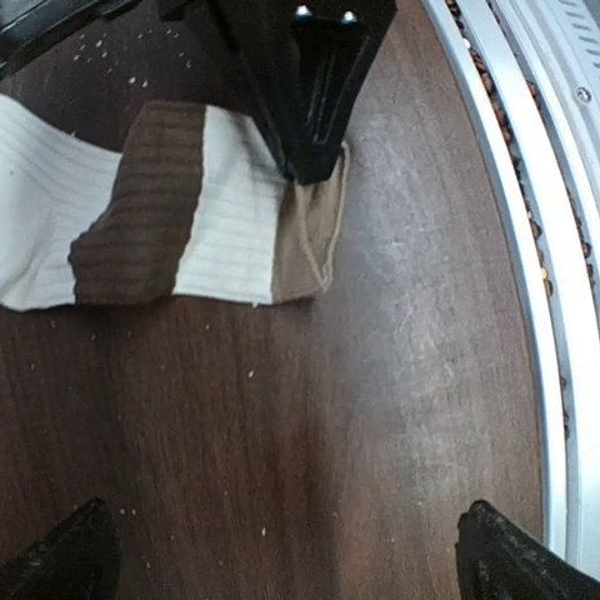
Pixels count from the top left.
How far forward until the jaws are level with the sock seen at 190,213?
10.3 cm
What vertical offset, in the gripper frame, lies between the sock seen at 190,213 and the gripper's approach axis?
up: 5.5 cm
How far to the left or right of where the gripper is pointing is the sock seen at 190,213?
left: 4.0 cm
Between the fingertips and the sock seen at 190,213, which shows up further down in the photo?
the fingertips
